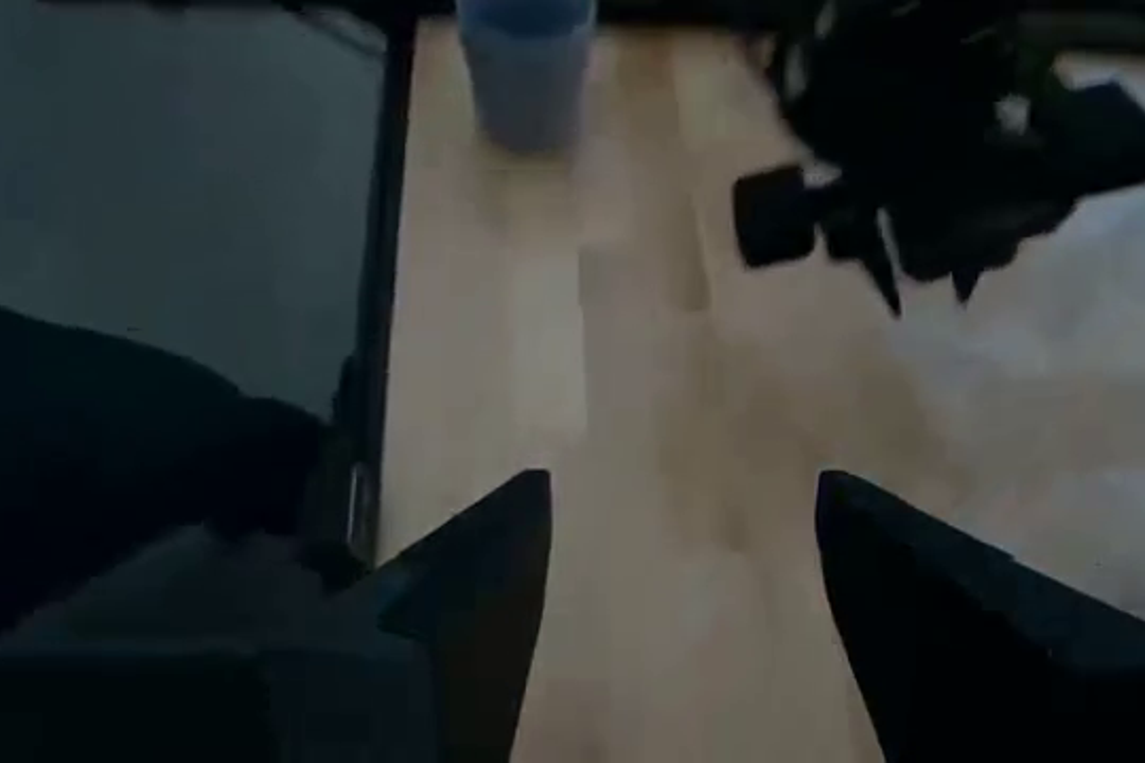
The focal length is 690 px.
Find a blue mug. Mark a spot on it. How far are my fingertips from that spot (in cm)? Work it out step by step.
Where the fingertips would meet: pixel (681, 501), depth ~ 10.9 cm
Blue mug: pixel (526, 62), depth ~ 43.5 cm
Ahead = object depth - fingertip depth = 43.5 - 10.9 = 32.6 cm
Right of the fingertips ~ -6.6 cm
Down from the fingertips ~ -22.3 cm
Total distance = sqrt(ahead**2 + right**2 + down**2) = sqrt(32.6**2 + (-6.6)**2 + (-22.3)**2) = 40.0 cm
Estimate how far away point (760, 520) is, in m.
0.397
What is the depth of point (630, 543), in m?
0.384
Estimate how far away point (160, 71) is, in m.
0.512
